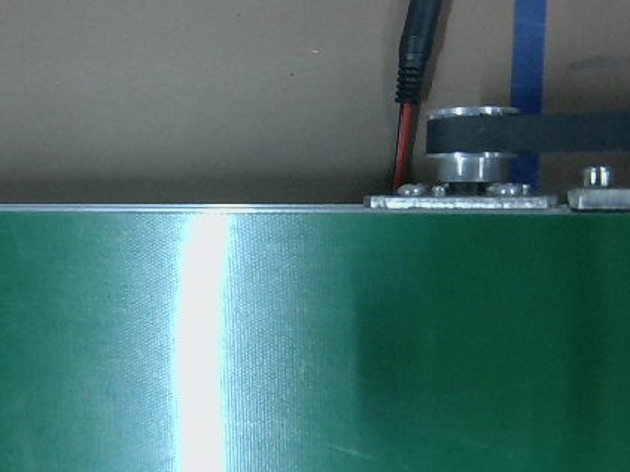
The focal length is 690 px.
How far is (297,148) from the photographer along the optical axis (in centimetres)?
26.1

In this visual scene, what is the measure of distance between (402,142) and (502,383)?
97mm

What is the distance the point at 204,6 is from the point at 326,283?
0.132 m

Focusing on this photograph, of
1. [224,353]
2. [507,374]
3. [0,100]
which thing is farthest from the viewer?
[0,100]

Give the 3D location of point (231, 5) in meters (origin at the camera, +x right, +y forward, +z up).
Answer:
(-0.032, 0.263, 0.087)

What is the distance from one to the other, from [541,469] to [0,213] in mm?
182

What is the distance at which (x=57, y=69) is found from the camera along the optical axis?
286mm

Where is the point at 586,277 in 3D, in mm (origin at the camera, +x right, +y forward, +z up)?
(67, 176, -11)

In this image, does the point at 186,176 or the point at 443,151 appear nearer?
the point at 443,151

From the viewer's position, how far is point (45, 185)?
0.293 meters

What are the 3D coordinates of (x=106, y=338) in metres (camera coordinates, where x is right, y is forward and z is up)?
(-0.067, 0.215, -0.033)

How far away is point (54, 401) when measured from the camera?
22.2 cm

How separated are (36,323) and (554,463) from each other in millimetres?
164

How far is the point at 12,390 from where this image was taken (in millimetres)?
226

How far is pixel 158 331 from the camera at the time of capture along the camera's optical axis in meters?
0.210

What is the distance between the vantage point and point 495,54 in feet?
0.785

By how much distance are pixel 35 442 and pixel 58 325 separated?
0.142 ft

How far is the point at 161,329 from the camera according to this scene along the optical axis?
0.210m

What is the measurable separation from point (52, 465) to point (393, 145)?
16.3 cm

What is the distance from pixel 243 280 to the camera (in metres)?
0.201

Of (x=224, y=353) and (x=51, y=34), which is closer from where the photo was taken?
(x=224, y=353)

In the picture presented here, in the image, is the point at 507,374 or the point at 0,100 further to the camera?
the point at 0,100

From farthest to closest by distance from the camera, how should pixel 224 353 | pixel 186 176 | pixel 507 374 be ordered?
pixel 186 176
pixel 224 353
pixel 507 374
